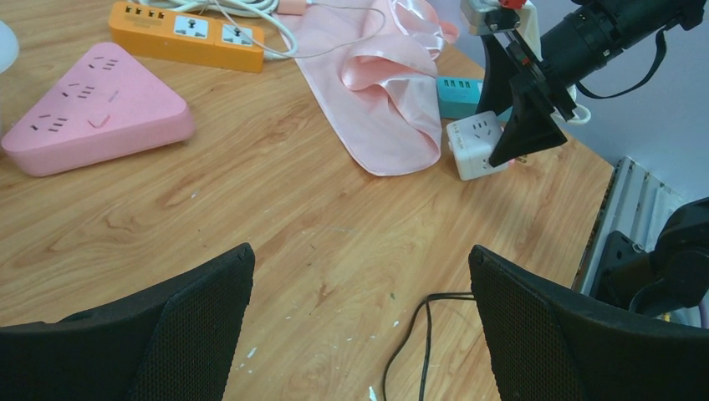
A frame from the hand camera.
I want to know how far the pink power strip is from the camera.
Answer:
The depth is 30.1 cm.
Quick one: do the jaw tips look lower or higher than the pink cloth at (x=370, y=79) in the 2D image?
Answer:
In the 2D image, the jaw tips appear lower than the pink cloth at (x=370, y=79).
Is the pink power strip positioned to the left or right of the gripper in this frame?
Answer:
Left!
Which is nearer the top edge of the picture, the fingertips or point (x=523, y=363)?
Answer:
The fingertips are closer to the top edge than point (x=523, y=363).
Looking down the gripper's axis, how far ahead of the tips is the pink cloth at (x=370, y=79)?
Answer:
It's 34.6 cm.
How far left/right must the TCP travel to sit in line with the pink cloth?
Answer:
Something like 0.7 cm right.
